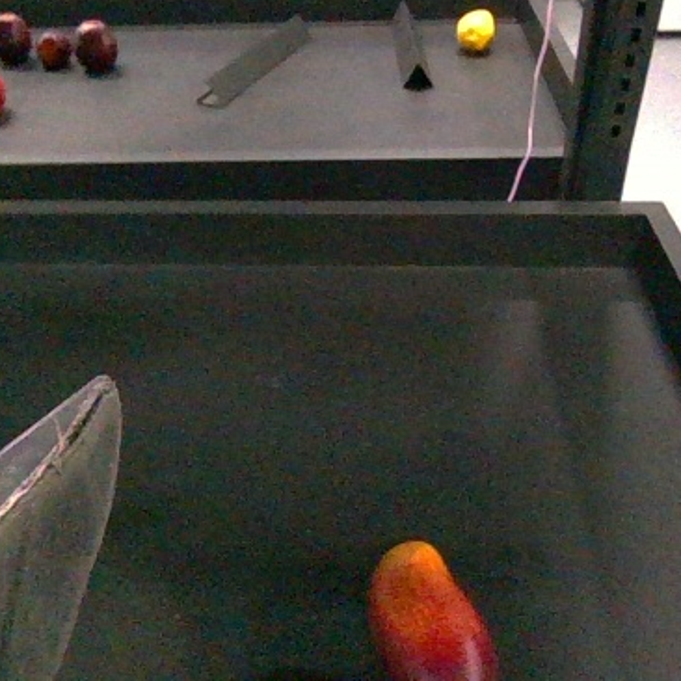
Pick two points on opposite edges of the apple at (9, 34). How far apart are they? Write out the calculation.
True size ≈ 9.8 cm
Opposite edges: (9, 12), (9, 66)
Apparent size = 66 − 12 = 54 px
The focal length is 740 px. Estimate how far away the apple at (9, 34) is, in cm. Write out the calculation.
Depth = focal length × true size / apparent size = 740 × 9.8 / 54 = 134.3 cm
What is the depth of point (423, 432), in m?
0.62
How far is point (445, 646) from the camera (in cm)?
43.1
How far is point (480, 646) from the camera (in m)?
0.43
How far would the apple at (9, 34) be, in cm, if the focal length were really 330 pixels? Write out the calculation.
Depth = focal length × true size / apparent size = 330 × 9.8 / 54 = 59.9 cm
